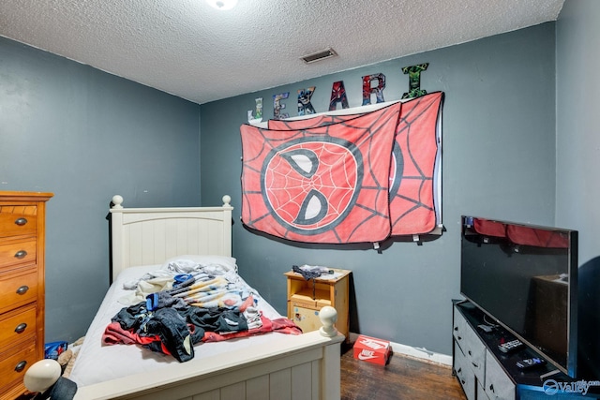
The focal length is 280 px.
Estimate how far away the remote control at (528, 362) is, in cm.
123.6
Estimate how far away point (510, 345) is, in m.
1.368
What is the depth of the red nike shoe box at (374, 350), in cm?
221.3
